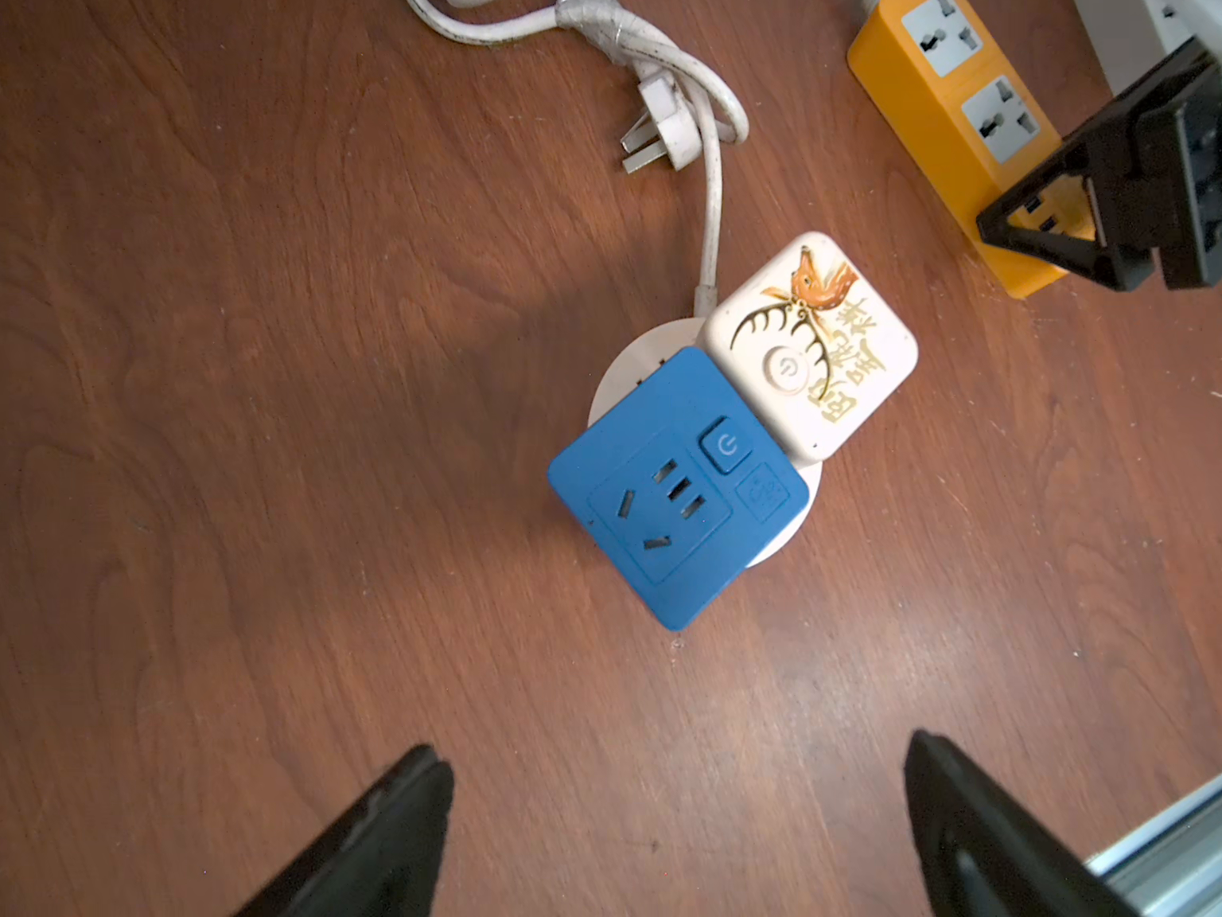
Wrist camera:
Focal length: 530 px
Tell me how wide the cream cube plug @ (812,345) is. Report lengths in inches.
=> 2.2 inches
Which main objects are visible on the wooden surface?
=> A blue socket cube, a cream cube with a fox-like design, a white round base, a white cable with a plug, a yellow-orange power strip, and a black gripper-like device.
At what distance from the camera does the blue cube plug @ (676,491) appear in inches?
=> 6.2 inches
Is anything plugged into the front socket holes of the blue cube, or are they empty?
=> They are empty.
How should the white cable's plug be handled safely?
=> Grip the plastic body and avoid touching the metal prongs.
